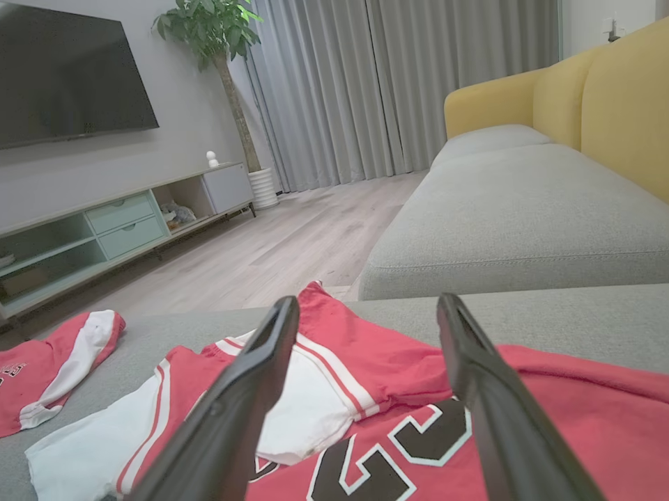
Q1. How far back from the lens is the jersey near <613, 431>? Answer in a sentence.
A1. The jersey near <613, 431> has a depth from the camera of 15.3 centimetres.

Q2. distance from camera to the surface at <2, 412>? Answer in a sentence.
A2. From where the picture was taken, the surface at <2, 412> is about 34.5 centimetres away.

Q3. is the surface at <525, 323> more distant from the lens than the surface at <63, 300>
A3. no

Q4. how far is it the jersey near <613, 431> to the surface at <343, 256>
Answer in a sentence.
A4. The distance of the jersey near <613, 431> from the surface at <343, 256> is about 154.0 centimetres.

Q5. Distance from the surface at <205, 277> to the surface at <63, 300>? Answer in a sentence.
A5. Measured point to point, the surface at <63, 300> and the surface at <205, 277> are 95.7 centimetres apart.

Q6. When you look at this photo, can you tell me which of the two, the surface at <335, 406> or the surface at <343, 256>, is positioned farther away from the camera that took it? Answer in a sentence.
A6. Of the surface at <335, 406> and the surface at <343, 256>, the more distant from the viewpoint is the surface at <343, 256>.

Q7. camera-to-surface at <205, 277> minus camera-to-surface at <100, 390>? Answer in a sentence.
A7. The distance from the camera to the surface at <205, 277> exceeds that to the surface at <100, 390> by 154.6 centimetres.

